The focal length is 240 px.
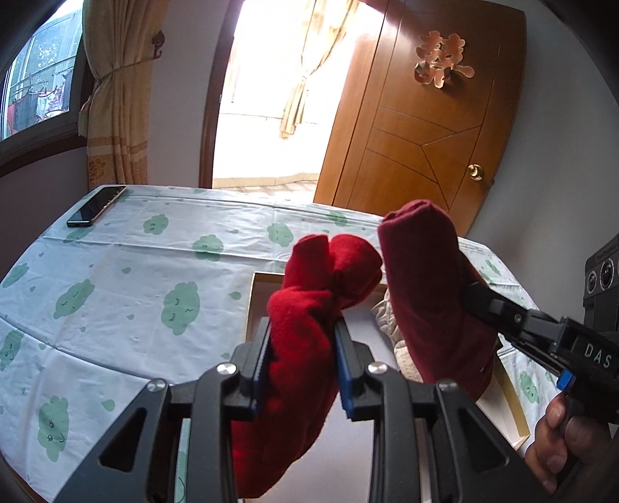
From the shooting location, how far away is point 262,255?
1.028 feet

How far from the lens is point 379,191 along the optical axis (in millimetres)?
1080

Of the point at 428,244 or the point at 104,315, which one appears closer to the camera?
the point at 428,244

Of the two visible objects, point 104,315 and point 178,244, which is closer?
point 104,315

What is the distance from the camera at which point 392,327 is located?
0.22 meters

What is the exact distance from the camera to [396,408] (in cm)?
5.5

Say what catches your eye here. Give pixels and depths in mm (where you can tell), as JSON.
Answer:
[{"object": "phone", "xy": [96, 205]}, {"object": "wooden door", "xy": [425, 127], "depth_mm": 774}, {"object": "drawer", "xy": [249, 305], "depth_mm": 210}]

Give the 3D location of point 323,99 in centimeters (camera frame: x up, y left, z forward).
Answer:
(191.0, -24.3, 224.4)

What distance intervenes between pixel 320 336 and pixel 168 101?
38.34 inches

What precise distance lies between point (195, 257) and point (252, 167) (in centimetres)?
250.0

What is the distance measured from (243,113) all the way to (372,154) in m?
1.74

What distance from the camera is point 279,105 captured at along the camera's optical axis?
7.109 feet

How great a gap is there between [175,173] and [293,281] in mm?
970

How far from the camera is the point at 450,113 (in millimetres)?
658

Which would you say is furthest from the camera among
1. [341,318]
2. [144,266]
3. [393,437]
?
[144,266]

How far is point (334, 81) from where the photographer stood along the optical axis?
2103 mm

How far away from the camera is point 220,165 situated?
2277 millimetres

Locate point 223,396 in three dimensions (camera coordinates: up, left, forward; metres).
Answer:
(-0.040, 0.024, 0.062)
